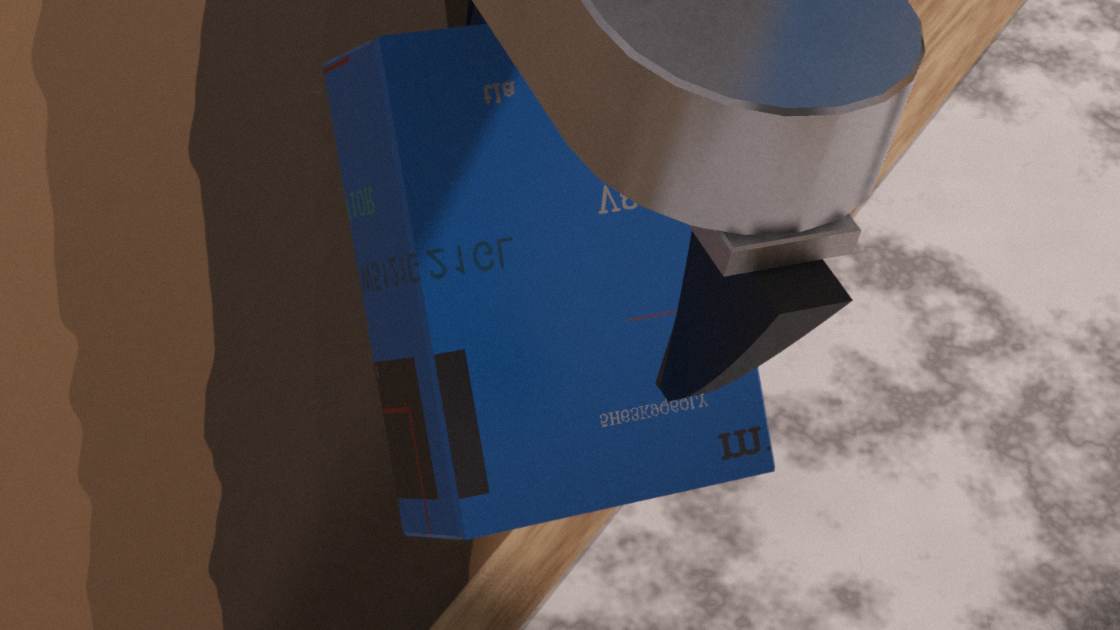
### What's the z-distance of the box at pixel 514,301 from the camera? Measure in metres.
0.410 m.

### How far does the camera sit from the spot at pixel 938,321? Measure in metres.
0.766 m.

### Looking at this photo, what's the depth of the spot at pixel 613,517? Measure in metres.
0.695 m.

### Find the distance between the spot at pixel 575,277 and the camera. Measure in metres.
0.415 m.

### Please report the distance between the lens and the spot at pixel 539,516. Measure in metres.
0.409 m.

